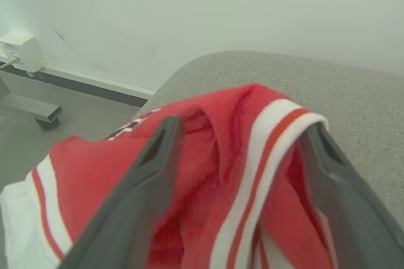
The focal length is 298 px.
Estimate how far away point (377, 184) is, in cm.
19.2
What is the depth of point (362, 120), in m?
0.237
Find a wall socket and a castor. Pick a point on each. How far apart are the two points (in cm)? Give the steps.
Wall socket: at (18, 50), depth ≈ 70.7 cm
Castor: at (48, 124), depth ≈ 67.7 cm
Gap in the image plane ≈ 20.3 cm
Depth gap = 70.7 − 67.7 = 3.0 cm
Total distance = √(gap in the image plane² + depth gap²) = √(20.3² + 3.0²) = 20.5 cm
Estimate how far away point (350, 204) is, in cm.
7.4
